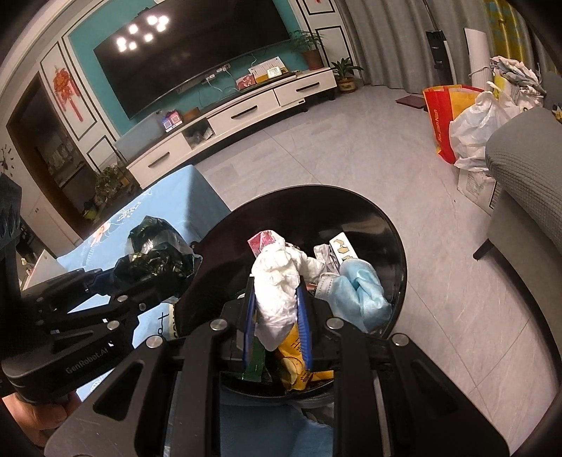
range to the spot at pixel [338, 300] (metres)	0.15
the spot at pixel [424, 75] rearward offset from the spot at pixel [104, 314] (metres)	1.11
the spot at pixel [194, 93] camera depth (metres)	1.61
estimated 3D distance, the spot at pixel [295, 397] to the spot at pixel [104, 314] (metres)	0.12
